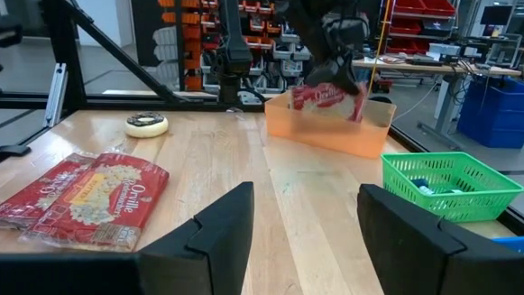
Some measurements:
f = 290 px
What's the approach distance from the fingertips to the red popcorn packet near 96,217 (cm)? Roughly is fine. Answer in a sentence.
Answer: The fingertips would draw even with the red popcorn packet near 96,217 after a forward move of 18 cm.
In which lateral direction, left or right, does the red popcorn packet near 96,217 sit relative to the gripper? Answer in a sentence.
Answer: The red popcorn packet near 96,217 is positioned to the gripper's left.
